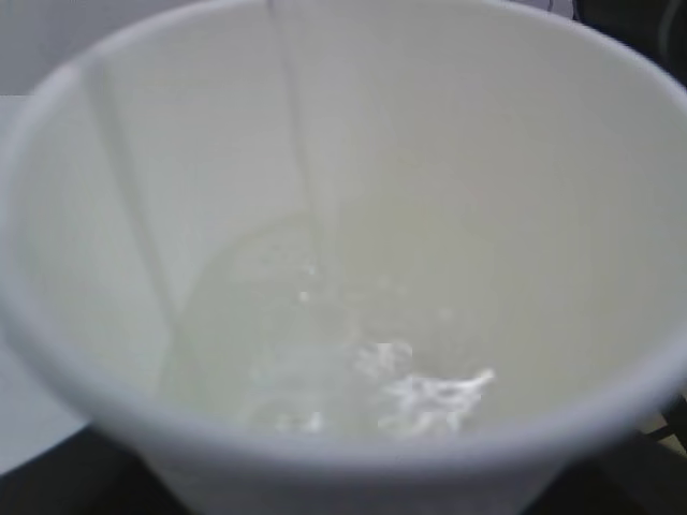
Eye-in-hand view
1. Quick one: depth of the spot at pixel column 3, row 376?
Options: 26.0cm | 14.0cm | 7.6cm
26.0cm
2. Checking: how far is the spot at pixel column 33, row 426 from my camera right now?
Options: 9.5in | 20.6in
9.5in
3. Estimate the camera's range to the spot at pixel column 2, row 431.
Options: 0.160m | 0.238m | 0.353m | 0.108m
0.238m
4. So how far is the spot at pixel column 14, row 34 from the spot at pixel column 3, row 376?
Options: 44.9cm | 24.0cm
44.9cm
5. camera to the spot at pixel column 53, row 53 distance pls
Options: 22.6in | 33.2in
22.6in
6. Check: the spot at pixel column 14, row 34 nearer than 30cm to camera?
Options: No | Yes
No
